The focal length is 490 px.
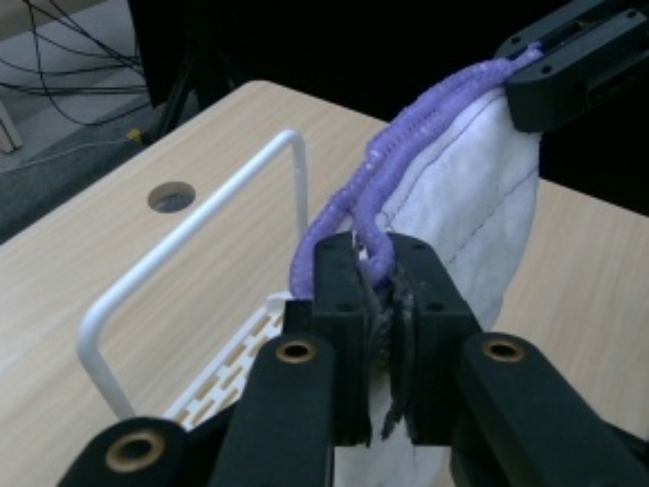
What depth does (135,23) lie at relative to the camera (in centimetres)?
133.4

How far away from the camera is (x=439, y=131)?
5.21 inches

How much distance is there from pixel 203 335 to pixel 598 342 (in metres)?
0.325

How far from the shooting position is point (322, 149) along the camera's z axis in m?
0.571

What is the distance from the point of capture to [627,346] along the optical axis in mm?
397

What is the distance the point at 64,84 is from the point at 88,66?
0.147 metres

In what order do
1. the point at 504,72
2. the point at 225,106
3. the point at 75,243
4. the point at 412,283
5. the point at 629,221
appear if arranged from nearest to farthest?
the point at 412,283 < the point at 504,72 < the point at 75,243 < the point at 629,221 < the point at 225,106

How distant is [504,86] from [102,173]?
5.022 feet

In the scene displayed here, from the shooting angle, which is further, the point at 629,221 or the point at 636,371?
the point at 629,221

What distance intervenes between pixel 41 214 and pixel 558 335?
1.386 meters

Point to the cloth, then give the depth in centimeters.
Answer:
[465, 209], 14.6 centimeters

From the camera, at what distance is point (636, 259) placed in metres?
0.462

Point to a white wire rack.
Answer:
[178, 239]

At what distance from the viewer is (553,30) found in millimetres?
146

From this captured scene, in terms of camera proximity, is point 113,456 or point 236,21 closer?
point 113,456

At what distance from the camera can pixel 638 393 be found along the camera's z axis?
369 mm

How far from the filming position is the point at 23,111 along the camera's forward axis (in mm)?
1702

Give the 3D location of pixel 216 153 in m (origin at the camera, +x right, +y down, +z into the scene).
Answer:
(-0.123, -0.103, 0.559)

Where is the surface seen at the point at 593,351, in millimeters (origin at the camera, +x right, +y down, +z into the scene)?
(220, 88, 393)
